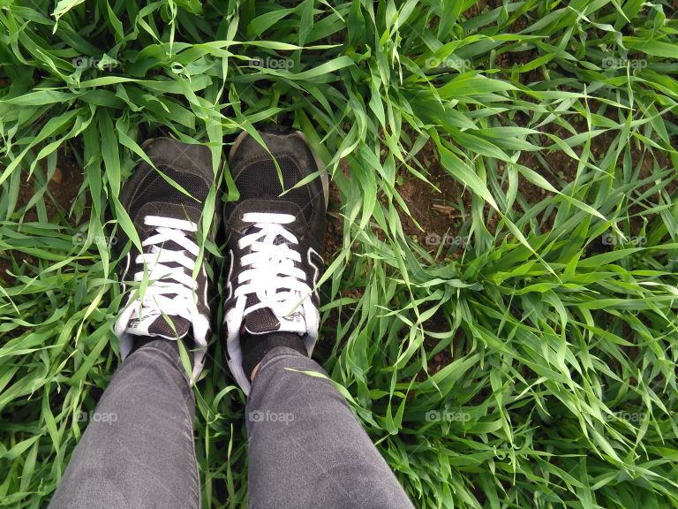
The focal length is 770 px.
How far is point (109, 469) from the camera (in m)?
0.57
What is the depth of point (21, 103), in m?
0.61
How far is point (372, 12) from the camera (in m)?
0.60
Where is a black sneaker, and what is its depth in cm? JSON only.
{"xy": [273, 242], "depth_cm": 71.7}
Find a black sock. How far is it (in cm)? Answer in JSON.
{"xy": [265, 345], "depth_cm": 69.7}
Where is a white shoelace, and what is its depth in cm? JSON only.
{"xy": [168, 270], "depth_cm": 70.1}
